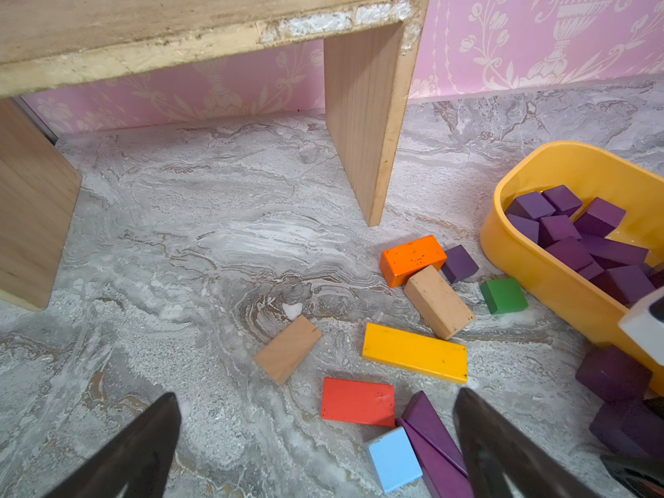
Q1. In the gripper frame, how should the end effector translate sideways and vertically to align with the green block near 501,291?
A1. Right: 182 millimetres, down: 76 millimetres.

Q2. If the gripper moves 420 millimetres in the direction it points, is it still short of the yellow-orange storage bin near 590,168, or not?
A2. No.

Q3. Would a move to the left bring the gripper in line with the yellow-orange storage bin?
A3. No.

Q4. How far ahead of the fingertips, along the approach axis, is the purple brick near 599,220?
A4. Around 211 millimetres.

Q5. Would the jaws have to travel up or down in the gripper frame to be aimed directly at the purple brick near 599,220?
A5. Down.

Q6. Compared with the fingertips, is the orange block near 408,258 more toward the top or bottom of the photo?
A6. Top.

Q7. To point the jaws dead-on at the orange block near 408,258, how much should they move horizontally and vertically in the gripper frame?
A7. Right: 92 millimetres, down: 52 millimetres.

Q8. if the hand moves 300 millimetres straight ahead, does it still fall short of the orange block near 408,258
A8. No.

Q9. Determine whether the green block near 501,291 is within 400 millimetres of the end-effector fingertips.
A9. Yes.

